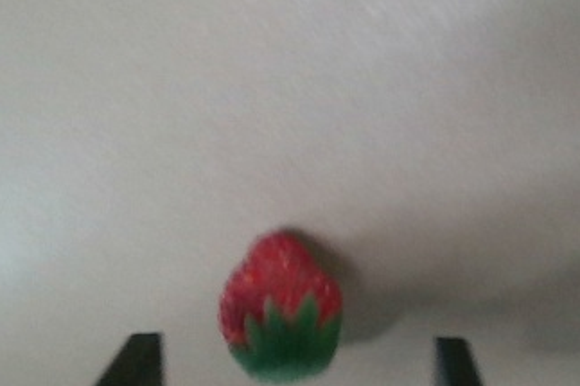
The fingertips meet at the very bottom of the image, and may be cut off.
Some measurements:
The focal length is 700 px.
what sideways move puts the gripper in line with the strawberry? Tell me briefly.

Approximately 0.6 centimeters to the left.

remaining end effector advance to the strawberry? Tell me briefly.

1.9 centimeters forward.

